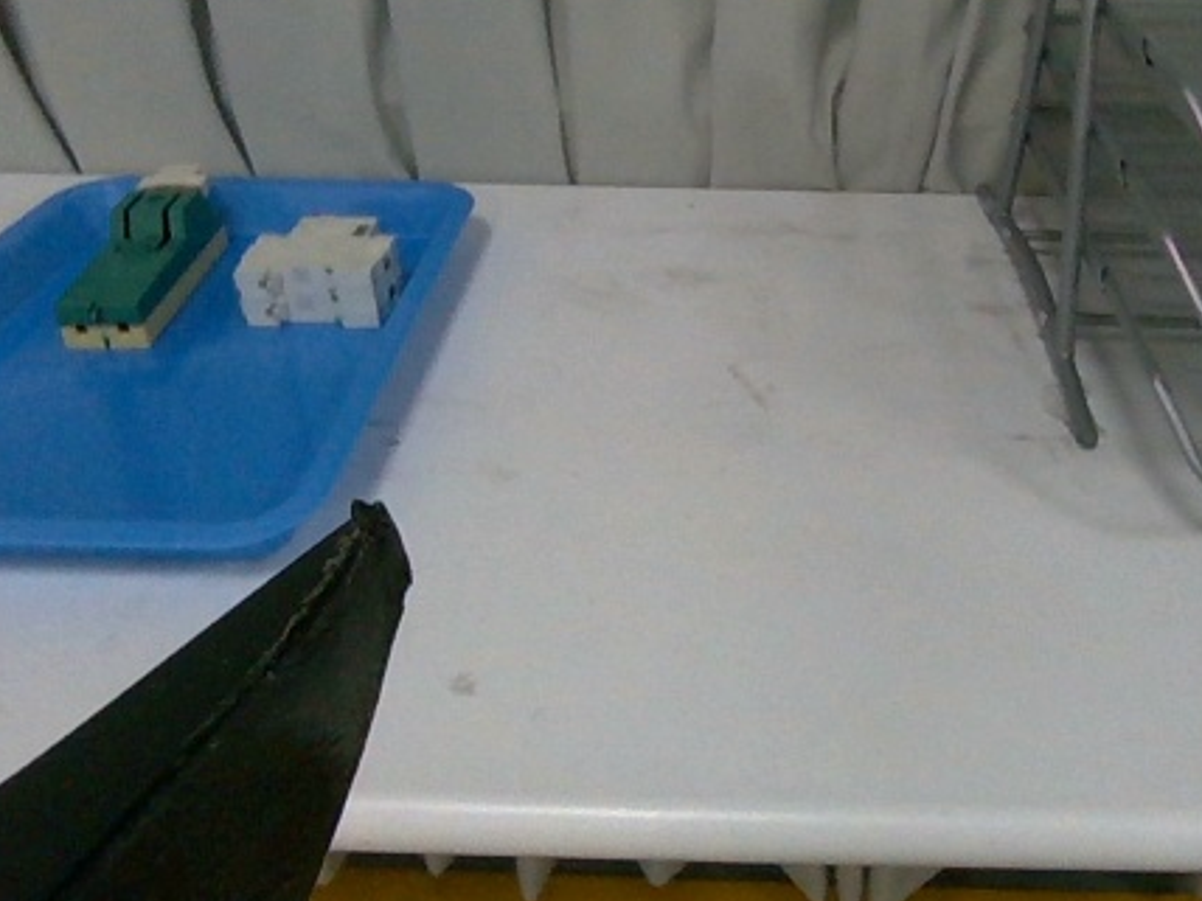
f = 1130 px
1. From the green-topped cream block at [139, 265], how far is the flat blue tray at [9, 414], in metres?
~0.098 metres.
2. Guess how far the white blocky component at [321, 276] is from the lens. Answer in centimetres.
~58.5 centimetres.
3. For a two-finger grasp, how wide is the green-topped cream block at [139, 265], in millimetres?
~52 millimetres.
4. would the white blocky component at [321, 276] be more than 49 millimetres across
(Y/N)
Y.
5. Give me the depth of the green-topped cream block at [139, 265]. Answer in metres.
~0.598 metres.
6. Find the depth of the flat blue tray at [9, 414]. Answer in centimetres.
~54.4 centimetres.
